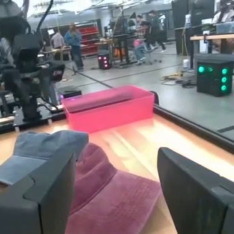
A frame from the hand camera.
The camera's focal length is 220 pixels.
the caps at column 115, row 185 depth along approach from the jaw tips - 174 millimetres
